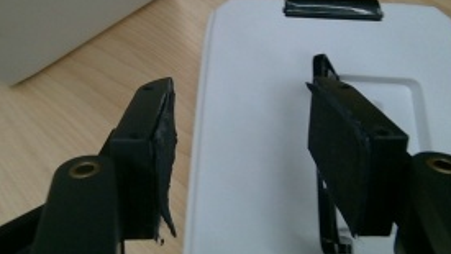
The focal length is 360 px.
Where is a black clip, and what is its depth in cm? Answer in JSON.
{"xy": [333, 7], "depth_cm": 25.0}
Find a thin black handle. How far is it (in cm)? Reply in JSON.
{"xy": [322, 68], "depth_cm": 23.1}
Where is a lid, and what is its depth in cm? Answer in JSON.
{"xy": [261, 87], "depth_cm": 23.1}
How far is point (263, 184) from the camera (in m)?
0.208
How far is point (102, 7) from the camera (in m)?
0.252
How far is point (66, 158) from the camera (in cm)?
24.3
